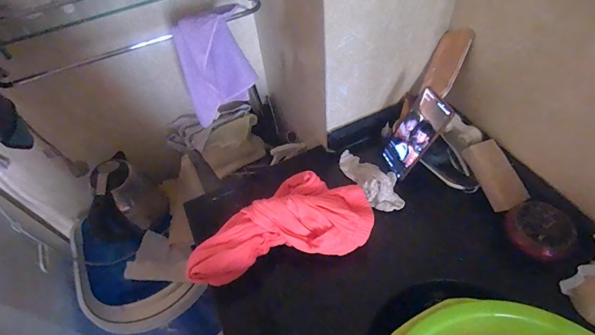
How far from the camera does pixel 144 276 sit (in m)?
0.816

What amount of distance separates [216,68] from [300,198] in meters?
0.331

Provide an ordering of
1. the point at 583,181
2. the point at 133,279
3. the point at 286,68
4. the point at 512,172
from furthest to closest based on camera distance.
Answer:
the point at 286,68, the point at 133,279, the point at 512,172, the point at 583,181

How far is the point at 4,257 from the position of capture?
2.557ft

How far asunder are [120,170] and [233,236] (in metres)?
0.428

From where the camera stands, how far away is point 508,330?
18.30 inches

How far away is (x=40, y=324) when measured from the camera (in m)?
0.844

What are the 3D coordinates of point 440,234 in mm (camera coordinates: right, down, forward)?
(255, 119, 595)

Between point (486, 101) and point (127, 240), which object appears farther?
point (127, 240)

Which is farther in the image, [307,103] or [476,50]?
[307,103]

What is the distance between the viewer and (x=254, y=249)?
0.491 meters

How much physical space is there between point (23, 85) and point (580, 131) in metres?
0.995

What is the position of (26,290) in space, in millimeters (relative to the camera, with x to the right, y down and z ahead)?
(-668, 302, 821)

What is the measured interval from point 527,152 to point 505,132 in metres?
0.045

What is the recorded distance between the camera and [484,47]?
0.544 m

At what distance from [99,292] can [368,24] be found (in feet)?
2.781

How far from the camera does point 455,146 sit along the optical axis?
23.59 inches

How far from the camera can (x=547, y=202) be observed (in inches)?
19.51

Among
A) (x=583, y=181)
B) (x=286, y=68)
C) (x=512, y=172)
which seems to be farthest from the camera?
(x=286, y=68)

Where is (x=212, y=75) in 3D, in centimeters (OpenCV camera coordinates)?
(-17.1, -18.5, 67.4)

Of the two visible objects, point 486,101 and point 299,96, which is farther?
point 299,96

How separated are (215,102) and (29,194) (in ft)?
2.012

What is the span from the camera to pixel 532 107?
503 mm
